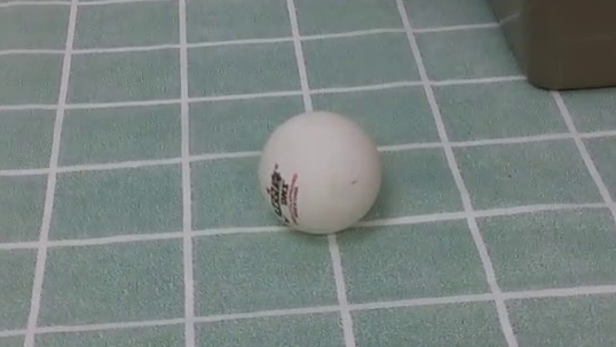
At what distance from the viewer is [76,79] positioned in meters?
0.406

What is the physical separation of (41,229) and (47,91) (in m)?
0.081

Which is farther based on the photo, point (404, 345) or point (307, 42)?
point (307, 42)

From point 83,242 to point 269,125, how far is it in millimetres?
89

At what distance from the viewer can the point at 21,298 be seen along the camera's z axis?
1.030ft

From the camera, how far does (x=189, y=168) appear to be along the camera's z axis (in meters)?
0.365

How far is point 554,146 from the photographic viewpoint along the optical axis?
1.248 ft

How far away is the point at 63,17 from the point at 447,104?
6.64 inches

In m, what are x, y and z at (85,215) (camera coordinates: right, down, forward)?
(-0.075, 0.014, 0.344)

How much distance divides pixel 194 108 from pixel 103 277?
0.094 meters

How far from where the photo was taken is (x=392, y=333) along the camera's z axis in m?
0.307

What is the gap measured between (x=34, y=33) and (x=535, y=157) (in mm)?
211

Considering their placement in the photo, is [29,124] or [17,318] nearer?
[17,318]

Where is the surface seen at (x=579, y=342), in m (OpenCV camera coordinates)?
(0.080, 0.050, 0.307)

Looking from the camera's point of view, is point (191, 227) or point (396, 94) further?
point (396, 94)

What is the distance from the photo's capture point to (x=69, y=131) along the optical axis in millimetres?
381

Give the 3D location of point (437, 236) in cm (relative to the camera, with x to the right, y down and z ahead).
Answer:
(4.3, 2.1, 34.1)

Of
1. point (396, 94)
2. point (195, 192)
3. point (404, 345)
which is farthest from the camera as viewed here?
point (396, 94)

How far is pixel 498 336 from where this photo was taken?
0.307 m

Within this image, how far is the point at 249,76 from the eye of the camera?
1.351ft

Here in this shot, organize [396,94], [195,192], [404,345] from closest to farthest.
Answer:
[404,345] → [195,192] → [396,94]

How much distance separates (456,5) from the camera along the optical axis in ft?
1.502

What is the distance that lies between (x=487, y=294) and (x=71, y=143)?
159mm
